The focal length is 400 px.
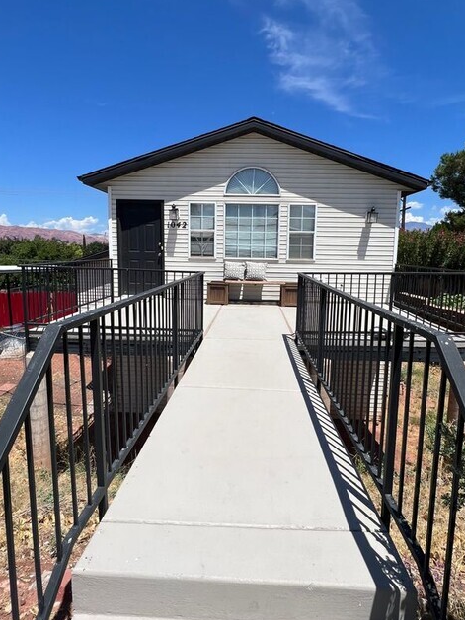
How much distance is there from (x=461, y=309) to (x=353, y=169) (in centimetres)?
366

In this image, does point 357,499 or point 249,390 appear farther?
point 249,390

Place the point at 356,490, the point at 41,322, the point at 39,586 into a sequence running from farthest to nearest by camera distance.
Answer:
the point at 41,322 > the point at 356,490 > the point at 39,586

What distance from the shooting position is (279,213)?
29.1ft

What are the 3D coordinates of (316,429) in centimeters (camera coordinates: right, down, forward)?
(58, 82, 279)

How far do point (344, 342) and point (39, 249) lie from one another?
29863 mm

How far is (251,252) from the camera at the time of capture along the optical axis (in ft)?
29.8

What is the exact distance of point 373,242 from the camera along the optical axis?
8.74 meters

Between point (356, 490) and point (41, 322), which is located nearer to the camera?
point (356, 490)

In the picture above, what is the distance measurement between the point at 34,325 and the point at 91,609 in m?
5.19

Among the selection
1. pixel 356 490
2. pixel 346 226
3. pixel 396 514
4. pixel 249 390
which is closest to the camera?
pixel 396 514

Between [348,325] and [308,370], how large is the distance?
145 cm

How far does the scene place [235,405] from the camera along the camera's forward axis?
10.2 ft

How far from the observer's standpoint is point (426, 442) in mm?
5320

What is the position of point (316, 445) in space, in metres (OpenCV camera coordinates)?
(0.53, 0.85, 2.56)

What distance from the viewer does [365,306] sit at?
2369 millimetres

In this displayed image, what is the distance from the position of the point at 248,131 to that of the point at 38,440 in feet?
23.3

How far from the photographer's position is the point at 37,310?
291 inches

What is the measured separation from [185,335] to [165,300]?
0.79m

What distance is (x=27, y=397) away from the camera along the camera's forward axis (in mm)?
1266

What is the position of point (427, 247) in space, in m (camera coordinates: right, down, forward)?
(6.85, -2.21, 13.74)

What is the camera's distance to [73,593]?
1521 millimetres

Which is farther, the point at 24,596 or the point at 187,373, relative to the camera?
the point at 187,373
